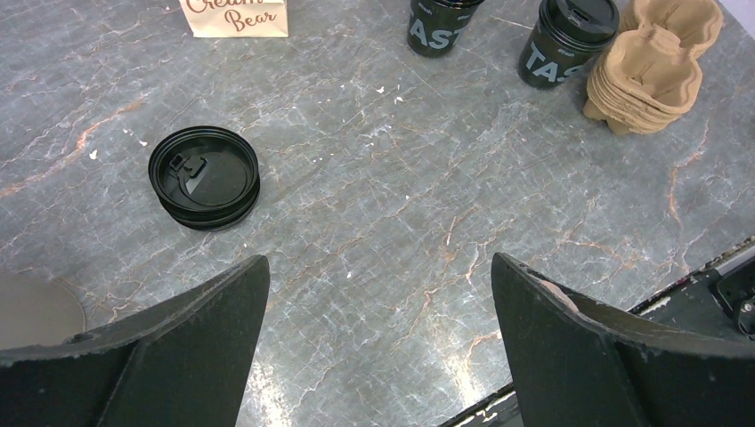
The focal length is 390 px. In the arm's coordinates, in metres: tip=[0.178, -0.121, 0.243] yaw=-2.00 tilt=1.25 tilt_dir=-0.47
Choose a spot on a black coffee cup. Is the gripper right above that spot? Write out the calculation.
Black coffee cup: pixel (575, 30)
Where the gripper would land: (349, 322)
Gap right in the picture: about 0.223 m
Gap up in the picture: about 0.286 m
Picture right, in the arm's axes = (cos(yaw), sin(yaw)) = (cos(-2.00), sin(-2.00)) = (-0.416, -0.909)
Picture up, in the arm's axes = (-sin(yaw), cos(yaw)) = (0.909, -0.416)
Move = gap right * picture right + gap up * picture up = 0.223 * (-0.416, -0.909) + 0.286 * (0.909, -0.416) = (0.167, -0.322) m
Goal = tip + move = (0.178, -0.121) + (0.167, -0.322) = (0.345, -0.443) m
Length of the move = sqrt(0.167^2 + (-0.322)^2) = 0.363 m
Lined up (within 0.02 m)? 0.363 >= 0.02, so no
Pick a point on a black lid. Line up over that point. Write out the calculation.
Black lid: pixel (203, 160)
Where the gripper would land: (349, 322)
Gap right in the picture: about -0.144 m
Gap up in the picture: about 0.141 m
Picture right, in the arm's axes = (cos(yaw), sin(yaw)) = (cos(-2.00), sin(-2.00)) = (-0.416, -0.909)
Picture up, in the arm's axes = (-sin(yaw), cos(yaw)) = (0.909, -0.416)
Move = gap right * picture right + gap up * picture up = -0.144 * (-0.416, -0.909) + 0.141 * (0.909, -0.416) = (0.188, 0.072) m
Goal = tip + move = (0.178, -0.121) + (0.188, 0.072) = (0.366, -0.049) m
Length of the move = sqrt(0.188^2 + 0.072^2) = 0.201 m
Lined up already (within 0.02 m)? 0.201 >= 0.02, so no
